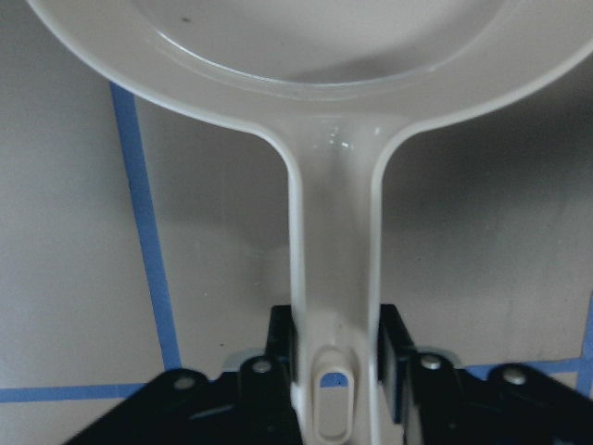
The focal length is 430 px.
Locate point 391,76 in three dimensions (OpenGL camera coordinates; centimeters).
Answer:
(3.8, 6.3, -18.9)

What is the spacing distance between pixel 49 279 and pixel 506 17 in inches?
9.77

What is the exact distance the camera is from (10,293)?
226 mm

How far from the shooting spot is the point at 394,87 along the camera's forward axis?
0.608 feet

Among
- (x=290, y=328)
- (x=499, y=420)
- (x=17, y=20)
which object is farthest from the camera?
(x=17, y=20)

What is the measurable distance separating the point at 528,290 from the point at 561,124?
0.09m

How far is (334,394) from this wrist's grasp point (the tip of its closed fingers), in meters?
0.11

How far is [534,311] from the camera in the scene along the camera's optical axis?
9.27 inches

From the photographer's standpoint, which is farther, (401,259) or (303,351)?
(401,259)

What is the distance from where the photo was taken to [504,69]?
0.16 m

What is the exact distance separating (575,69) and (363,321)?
150 mm

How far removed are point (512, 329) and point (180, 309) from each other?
0.597ft

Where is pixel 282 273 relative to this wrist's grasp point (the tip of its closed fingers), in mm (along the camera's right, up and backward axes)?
(-23, 12, -66)

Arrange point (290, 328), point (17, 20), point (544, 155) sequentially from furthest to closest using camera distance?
point (544, 155), point (17, 20), point (290, 328)

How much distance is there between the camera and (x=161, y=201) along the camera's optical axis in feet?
0.69

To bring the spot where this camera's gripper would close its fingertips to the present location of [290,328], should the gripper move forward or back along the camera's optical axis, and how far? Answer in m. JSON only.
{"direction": "back", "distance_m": 0.020}

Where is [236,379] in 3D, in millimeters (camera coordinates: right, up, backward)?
(-16, -38, -105)

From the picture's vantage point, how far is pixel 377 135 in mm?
145

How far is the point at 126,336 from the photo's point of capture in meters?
0.24

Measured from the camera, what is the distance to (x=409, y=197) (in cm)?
21.2

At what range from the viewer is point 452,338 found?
0.24 m

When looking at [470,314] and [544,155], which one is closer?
[544,155]

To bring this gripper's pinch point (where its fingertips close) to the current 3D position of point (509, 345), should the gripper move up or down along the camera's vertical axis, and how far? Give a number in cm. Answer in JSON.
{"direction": "down", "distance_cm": 3.1}

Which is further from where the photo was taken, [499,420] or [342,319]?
[342,319]

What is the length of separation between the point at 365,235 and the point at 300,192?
2.7cm

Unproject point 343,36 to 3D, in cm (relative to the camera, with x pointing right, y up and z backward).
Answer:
(1.6, 7.8, -18.2)
